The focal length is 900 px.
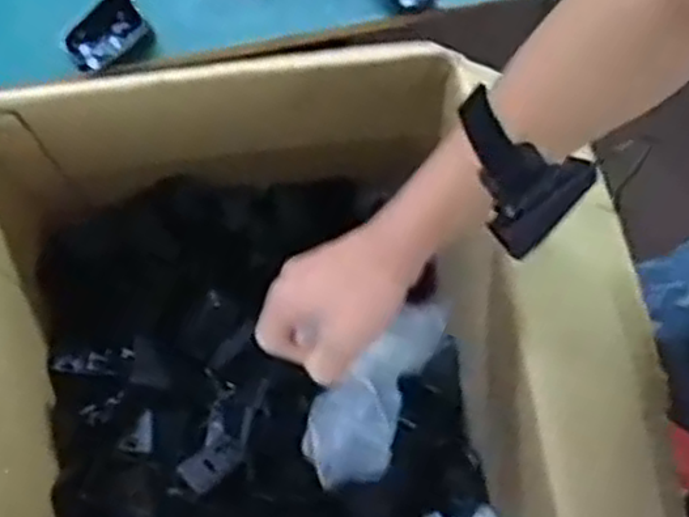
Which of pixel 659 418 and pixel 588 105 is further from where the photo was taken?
pixel 659 418

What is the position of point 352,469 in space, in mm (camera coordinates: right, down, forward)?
(5, 139, 592)

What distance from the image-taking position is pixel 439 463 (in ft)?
2.512

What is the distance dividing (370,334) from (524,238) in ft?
0.369

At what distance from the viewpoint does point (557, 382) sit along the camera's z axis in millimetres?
617

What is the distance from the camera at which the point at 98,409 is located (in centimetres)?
79.8

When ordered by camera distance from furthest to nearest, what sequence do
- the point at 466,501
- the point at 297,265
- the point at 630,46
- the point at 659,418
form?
the point at 466,501, the point at 659,418, the point at 297,265, the point at 630,46

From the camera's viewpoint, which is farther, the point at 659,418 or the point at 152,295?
the point at 152,295

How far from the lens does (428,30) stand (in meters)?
0.739

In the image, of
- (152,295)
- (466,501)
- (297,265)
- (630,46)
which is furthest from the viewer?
(152,295)

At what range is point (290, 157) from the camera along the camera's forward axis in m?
0.818

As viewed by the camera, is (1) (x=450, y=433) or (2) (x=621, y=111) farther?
(1) (x=450, y=433)

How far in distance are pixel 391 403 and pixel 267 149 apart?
29.6 centimetres

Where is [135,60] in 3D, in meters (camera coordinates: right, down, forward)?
(-0.166, -0.157, 0.707)

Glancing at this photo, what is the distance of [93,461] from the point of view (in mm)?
755

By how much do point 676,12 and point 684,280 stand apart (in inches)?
12.67

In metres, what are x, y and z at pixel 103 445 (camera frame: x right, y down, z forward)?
(-0.207, 0.160, 0.761)

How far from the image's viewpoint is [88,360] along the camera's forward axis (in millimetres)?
806

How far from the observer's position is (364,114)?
730mm

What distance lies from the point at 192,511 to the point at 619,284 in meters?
0.399

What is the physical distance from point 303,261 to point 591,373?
223 mm

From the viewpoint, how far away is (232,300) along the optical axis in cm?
85.8

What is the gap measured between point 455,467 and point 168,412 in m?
0.264
